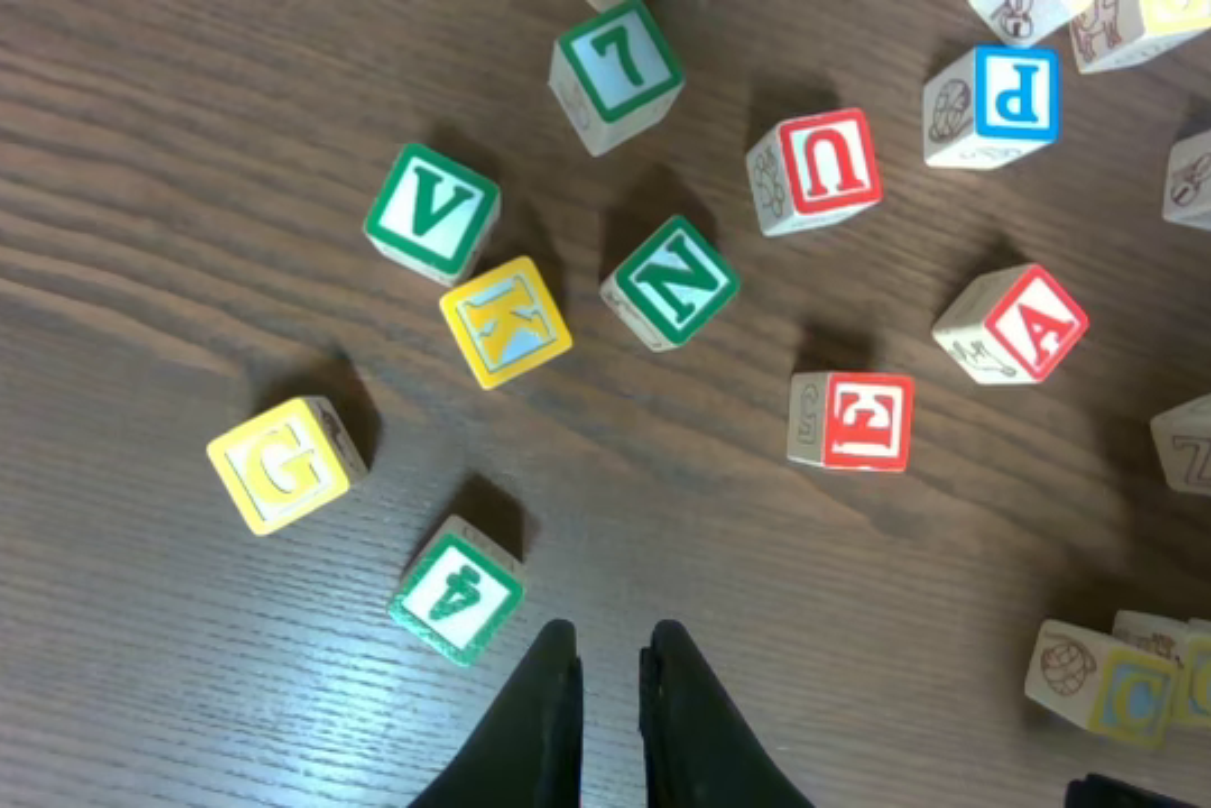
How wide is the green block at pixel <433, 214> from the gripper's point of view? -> Close to 1.3 inches.
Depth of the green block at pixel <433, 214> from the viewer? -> Around 8.2 inches.
